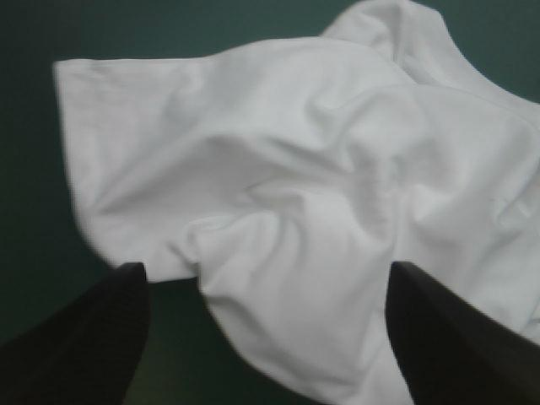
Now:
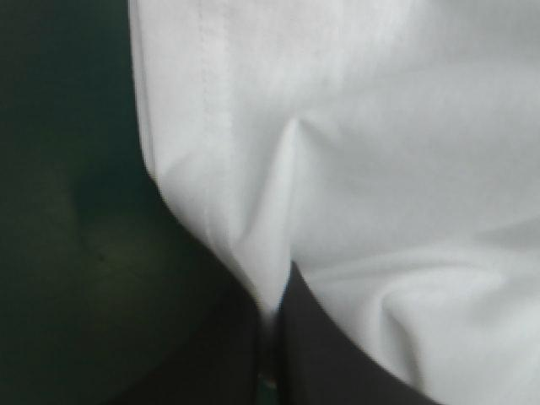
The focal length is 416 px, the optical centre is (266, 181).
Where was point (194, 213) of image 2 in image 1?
[91, 209]
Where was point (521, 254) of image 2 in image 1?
[234, 206]
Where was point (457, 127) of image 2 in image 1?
[189, 159]
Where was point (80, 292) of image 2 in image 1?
[50, 253]
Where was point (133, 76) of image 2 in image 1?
[64, 163]
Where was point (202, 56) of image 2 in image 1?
[89, 152]
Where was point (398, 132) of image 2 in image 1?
[166, 165]
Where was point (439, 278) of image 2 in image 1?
[200, 222]
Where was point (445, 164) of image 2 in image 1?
[189, 174]
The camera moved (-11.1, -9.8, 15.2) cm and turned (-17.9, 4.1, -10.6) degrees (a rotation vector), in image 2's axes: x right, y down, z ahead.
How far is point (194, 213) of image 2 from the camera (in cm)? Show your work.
Match in image 1: (91, 209)
Lens distortion: small
Corrected for the turn = (91, 209) rotated by (17.9, -4.1, 10.6) degrees = (57, 37)
Disparity in y = 37 - 213 = -176 px
Pixels from centre = 37 - 181 = -144 px
Depth = (focal length * move down - pixels from centre * move ahead) / disparity = (416 * (-9.8) - (-144) * 15.2) / (-176) = (-4076.8 - (-2188.8)) / (-176) = -1888 / (-176) = 10.7 cm
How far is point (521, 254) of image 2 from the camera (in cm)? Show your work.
Match in image 1: (234, 206)
Lens distortion: small
Corrected for the turn = (234, 206) rotated by (17.9, -4.1, 10.6) degrees = (210, 64)
Disparity in x = 210 - 521 = -311 px
Pixels from centre = 210 - 266 = -56 px
Depth = (focal length * move right - pixels from centre * move ahead) / disparity = (416 * (-11.1) - (-56) * 15.2) / (-311) = (-4617.6 - (-851.2)) / (-311) = -3766.4 / (-311) = 12.1 cm
